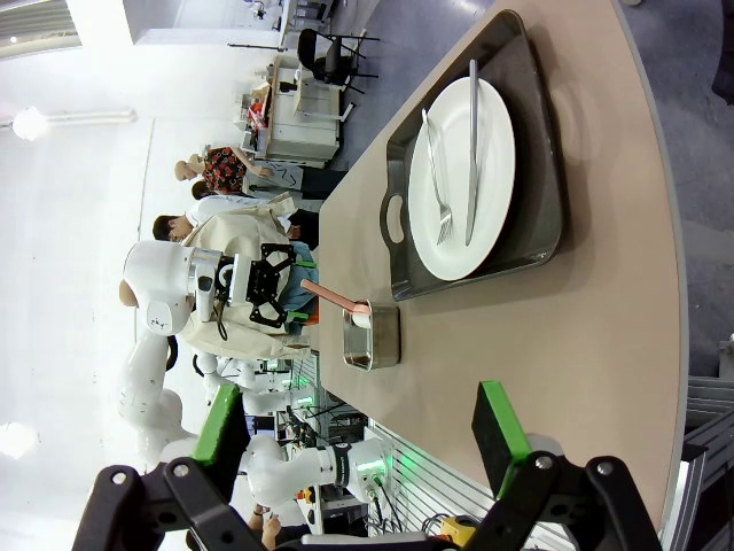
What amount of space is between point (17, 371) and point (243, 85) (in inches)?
151.55

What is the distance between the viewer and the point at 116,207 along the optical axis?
142.25 inches

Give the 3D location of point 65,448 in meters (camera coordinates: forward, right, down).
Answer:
(3.290, -3.163, 1.733)

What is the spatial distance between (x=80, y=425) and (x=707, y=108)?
5072mm

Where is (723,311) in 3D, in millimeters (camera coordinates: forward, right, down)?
(818, 950, 77)

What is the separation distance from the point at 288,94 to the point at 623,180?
13.384 feet

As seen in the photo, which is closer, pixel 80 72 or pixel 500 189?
pixel 500 189

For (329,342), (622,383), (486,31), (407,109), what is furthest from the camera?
(329,342)

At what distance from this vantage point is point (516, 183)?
0.42m

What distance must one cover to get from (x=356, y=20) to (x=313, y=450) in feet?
12.96

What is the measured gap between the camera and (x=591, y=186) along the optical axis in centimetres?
32.4

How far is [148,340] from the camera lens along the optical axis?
747mm

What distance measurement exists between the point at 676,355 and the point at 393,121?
25.85 inches

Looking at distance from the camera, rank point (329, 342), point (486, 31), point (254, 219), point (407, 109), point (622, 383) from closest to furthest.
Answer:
point (622, 383), point (486, 31), point (407, 109), point (329, 342), point (254, 219)

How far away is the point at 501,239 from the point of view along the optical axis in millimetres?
449

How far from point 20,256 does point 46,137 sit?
4.264 ft

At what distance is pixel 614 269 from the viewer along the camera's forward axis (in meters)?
0.30

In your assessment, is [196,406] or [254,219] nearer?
[254,219]

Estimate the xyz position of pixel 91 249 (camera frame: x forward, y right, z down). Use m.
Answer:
(3.514, -2.764, -0.330)

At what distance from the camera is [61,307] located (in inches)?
133.06

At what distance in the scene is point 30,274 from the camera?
3.25 metres

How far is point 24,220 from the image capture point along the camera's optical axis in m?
3.23

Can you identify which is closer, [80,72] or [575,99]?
[575,99]
